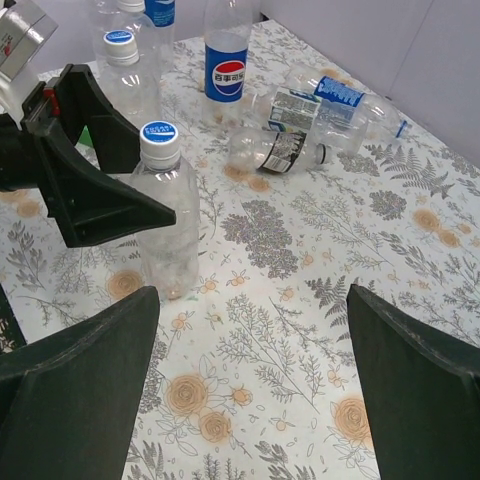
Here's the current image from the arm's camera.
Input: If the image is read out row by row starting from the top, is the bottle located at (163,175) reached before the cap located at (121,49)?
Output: No.
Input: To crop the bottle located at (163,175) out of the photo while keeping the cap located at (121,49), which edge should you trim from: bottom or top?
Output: Bottom.
